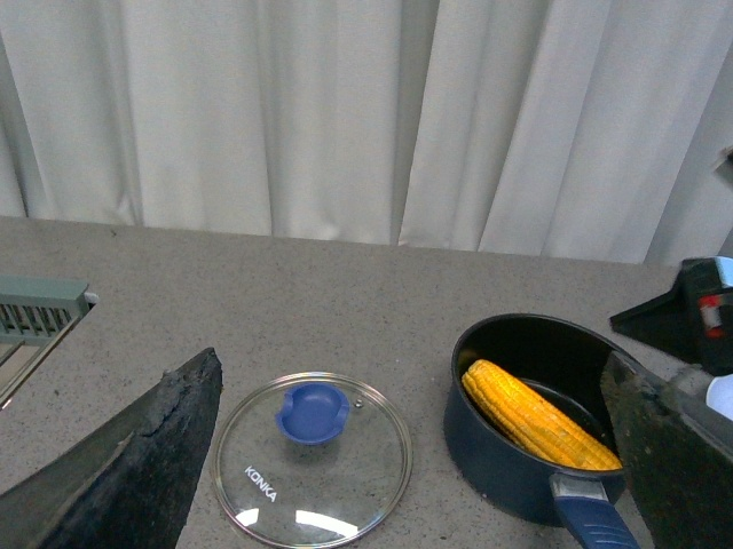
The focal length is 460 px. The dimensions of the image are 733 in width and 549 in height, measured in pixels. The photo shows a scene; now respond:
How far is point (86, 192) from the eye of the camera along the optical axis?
0.694 m

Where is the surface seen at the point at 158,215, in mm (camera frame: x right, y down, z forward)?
(-324, -104, 712)

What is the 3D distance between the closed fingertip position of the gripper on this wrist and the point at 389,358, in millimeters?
411

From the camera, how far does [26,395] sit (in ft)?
1.436

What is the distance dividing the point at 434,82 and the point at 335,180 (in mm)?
193

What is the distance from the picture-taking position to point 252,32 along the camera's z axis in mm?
563

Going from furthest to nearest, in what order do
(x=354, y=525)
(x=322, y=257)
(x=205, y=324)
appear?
(x=322, y=257)
(x=205, y=324)
(x=354, y=525)

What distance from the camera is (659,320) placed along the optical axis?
303 mm

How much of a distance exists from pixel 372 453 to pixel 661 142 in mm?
557

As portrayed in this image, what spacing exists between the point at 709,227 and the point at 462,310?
43.2 cm

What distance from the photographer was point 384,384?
47.4 centimetres

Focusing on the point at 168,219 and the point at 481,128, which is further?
the point at 168,219

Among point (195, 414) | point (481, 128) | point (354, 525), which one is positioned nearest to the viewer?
point (195, 414)

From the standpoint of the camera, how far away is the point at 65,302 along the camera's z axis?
0.566 meters

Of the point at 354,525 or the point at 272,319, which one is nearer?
the point at 354,525

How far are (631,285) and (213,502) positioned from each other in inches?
24.43

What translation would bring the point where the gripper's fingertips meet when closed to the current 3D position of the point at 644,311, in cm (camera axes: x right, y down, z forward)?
(18.1, 0.2, 21.0)

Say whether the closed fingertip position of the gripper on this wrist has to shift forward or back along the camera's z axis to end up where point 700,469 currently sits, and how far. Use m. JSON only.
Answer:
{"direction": "back", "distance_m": 0.029}

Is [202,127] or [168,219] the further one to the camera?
[168,219]

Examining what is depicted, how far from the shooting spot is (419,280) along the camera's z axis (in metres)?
0.641

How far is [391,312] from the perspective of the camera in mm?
575

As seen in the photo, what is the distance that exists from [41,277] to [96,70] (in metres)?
0.286

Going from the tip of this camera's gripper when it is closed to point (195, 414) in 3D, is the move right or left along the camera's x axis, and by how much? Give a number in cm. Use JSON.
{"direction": "left", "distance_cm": 4.2}

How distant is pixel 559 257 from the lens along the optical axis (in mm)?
720

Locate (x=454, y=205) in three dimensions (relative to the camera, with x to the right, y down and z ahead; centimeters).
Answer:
(13.1, -11.4, 68.0)

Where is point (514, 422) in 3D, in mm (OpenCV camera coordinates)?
(123, 116, 375)

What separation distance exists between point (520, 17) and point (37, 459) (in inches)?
26.76
